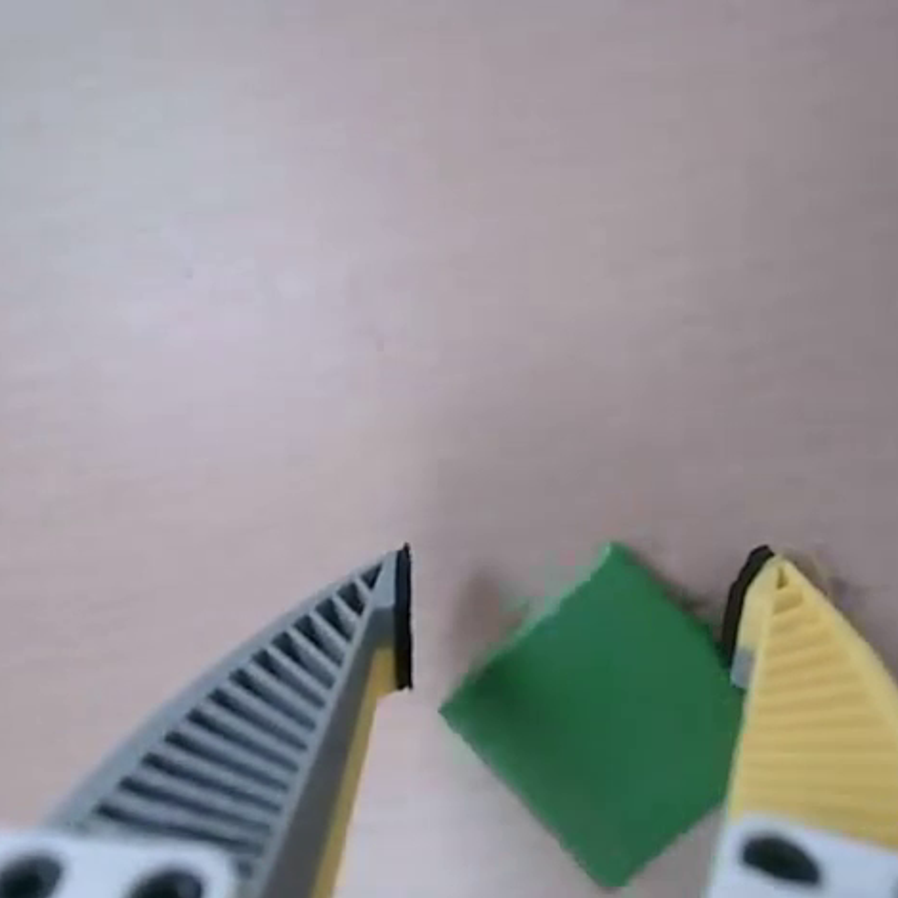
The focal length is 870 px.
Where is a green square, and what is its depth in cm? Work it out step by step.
Location: (602, 736)
Edge pixels: (532, 623), (705, 814)
Apparent size = √((705 − 532)² + (814 − 623)²) = 258 px
Actual size ≈ 3.8 cm
Distance from the camera = focal length × actual size ÷ apparent size = 870 × 3.8 ÷ 258 = 12.8 cm
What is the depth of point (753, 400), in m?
0.142
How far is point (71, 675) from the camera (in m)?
0.162
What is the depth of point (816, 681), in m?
0.098
